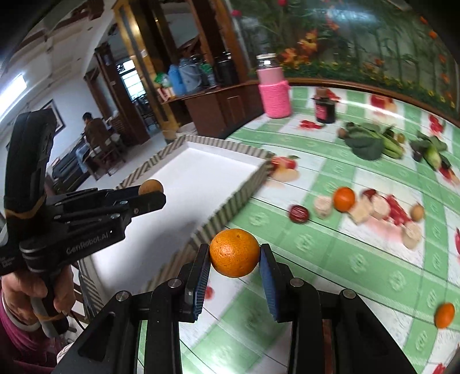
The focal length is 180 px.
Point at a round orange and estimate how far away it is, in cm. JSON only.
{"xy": [344, 198], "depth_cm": 18.5}
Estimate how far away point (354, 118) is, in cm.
36.8
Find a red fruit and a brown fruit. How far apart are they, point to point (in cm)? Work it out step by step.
Red fruit: at (299, 215), depth: about 20.0 cm
Brown fruit: at (151, 185), depth: about 16.9 cm
Offset in the image plane: about 16.7 cm
Depth offset = 20.0 - 16.9 = 3.1 cm
Distance = sqrt(offset in the image plane^2 + depth offset^2) = sqrt(16.7^2 + 3.1^2) = 17.0 cm
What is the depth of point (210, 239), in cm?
21.2
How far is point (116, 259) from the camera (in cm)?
22.9
